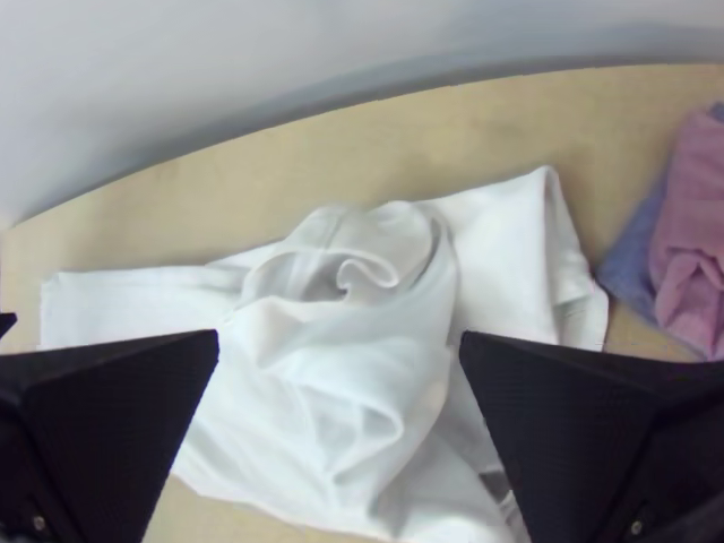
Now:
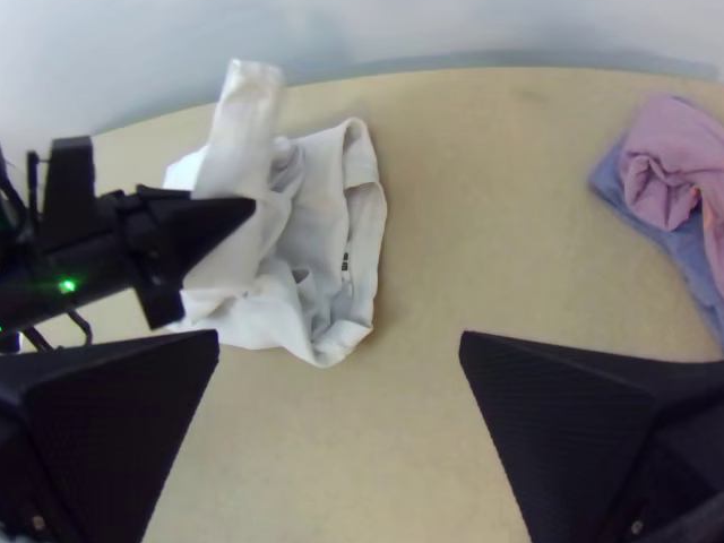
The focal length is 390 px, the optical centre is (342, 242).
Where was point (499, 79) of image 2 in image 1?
[451, 108]
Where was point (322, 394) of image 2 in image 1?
[276, 538]
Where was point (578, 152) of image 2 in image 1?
[582, 219]
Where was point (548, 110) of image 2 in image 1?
[531, 152]
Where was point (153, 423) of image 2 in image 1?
on the gripper
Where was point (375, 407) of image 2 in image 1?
out of view
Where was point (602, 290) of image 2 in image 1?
hidden
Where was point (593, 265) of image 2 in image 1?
hidden
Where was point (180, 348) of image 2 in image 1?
on the gripper
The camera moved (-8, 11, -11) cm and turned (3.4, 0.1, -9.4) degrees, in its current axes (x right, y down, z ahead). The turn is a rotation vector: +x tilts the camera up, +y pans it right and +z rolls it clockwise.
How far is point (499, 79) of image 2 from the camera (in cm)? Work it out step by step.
Same point in image 1: (451, 108)
Lens distortion: too large to triangulate
Depth ≈ 36.6 cm
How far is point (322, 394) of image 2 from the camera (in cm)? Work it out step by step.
Same point in image 1: (276, 538)
Lens distortion: too large to triangulate
Depth ≈ 35.3 cm
